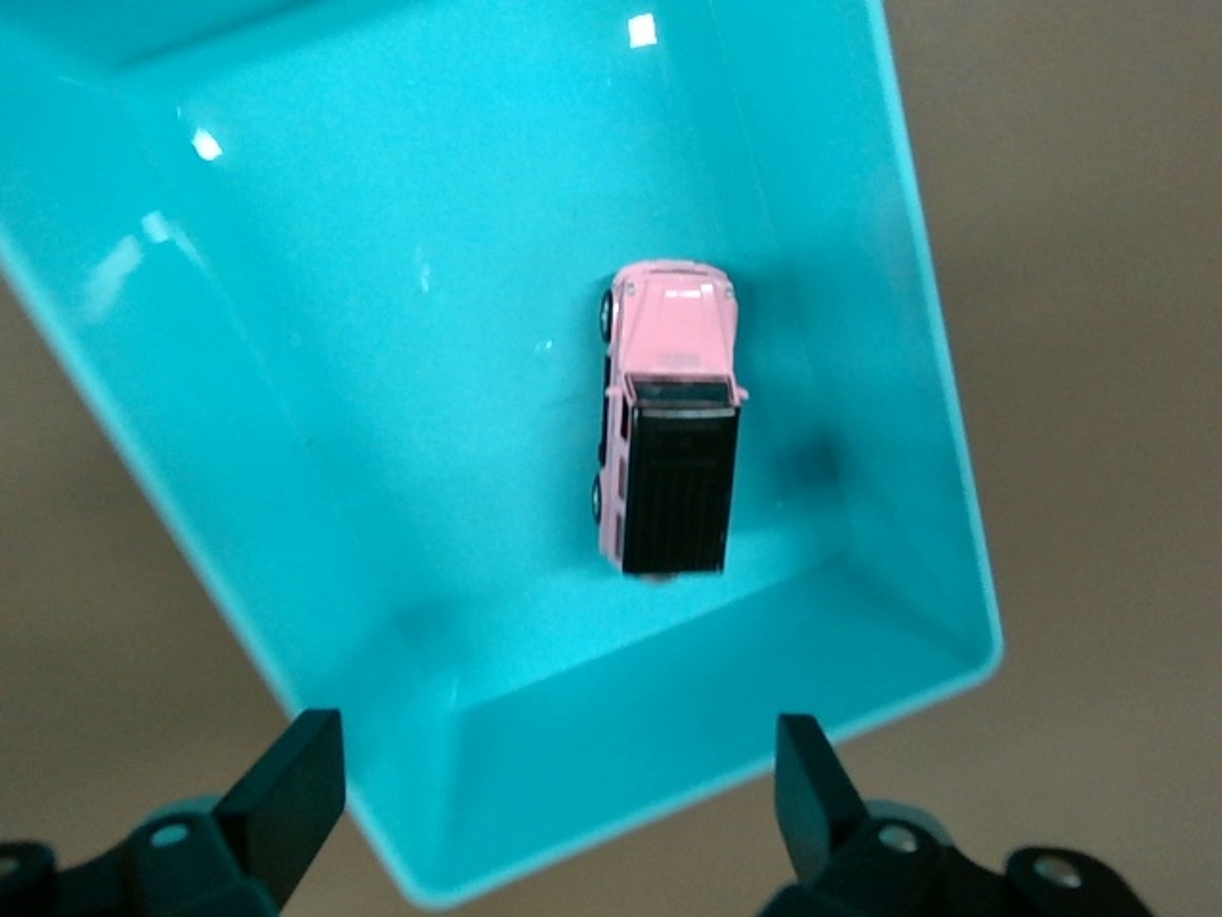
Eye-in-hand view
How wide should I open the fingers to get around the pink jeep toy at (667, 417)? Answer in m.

0.053

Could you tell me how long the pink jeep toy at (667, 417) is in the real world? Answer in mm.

126

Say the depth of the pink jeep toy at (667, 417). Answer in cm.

27.1

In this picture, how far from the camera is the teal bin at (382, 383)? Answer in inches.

11.9

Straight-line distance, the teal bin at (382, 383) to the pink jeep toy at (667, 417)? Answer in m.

0.120

